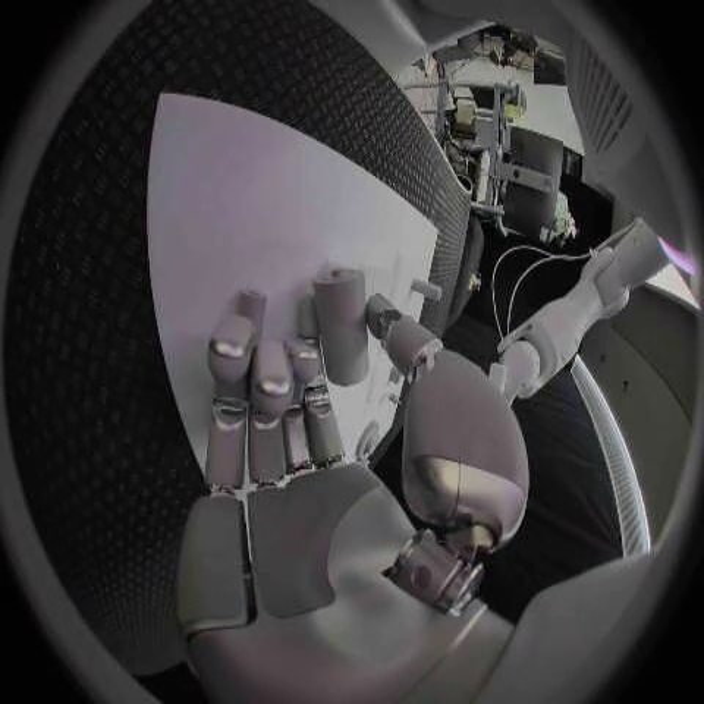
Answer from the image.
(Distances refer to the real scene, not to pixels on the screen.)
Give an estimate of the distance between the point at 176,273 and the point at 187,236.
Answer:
1.4 cm.
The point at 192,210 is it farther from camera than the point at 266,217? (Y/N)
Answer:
N.
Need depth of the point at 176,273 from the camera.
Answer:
6.7 cm.
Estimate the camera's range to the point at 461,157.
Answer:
88.7 cm.
